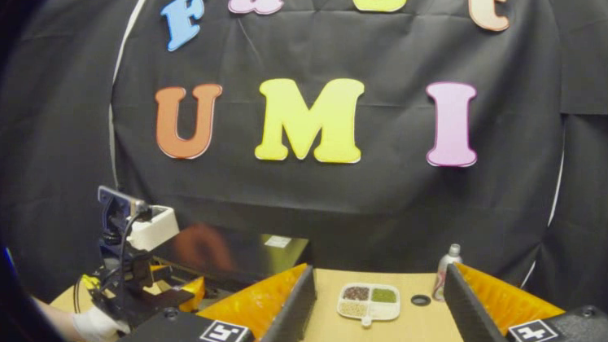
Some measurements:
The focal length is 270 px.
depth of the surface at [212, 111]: 87.6 cm
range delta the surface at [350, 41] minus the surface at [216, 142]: -12.1 cm
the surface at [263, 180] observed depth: 85.8 cm
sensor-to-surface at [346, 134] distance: 79.0 cm
